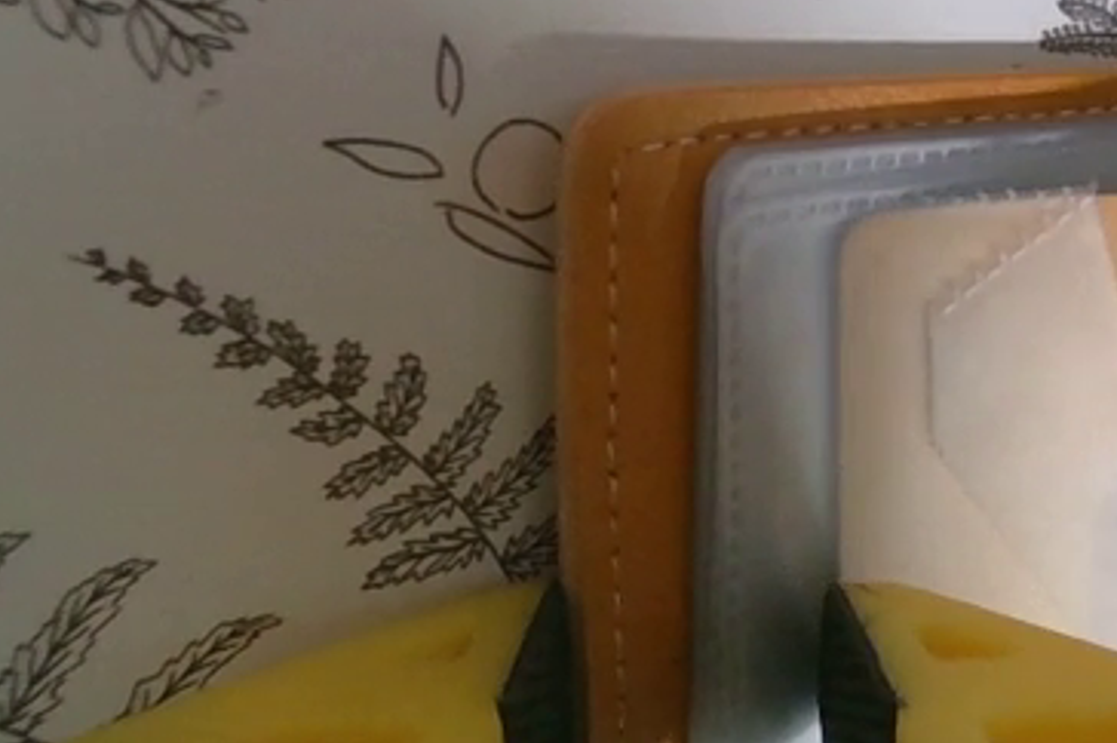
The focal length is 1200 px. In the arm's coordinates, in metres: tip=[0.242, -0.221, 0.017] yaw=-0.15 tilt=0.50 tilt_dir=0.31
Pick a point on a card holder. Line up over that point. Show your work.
Card holder: pixel (624, 382)
Going straight down, the gripper lands at: (702, 636)
Gap right in the image: about -0.006 m
Gap up in the image: about 0.022 m
Image right, in the arm's axes = (cos(yaw), sin(yaw)) = (cos(-0.15), sin(-0.15)) = (0.989, -0.149)
Image up, in the arm's axes = (-sin(yaw), cos(yaw)) = (0.149, 0.989)
Move = gap right * image right + gap up * image up = -0.006 * (0.989, -0.149) + 0.022 * (0.149, 0.989) = (-0.003, 0.023) m
Goal = tip + move = (0.242, -0.221) + (-0.003, 0.023) = (0.239, -0.198) m
Length of the move = sqrt((-0.003)^2 + 0.023^2) = 0.023 m
Lined up before the move (within 0.02 m)? 0.023 >= 0.02, so no
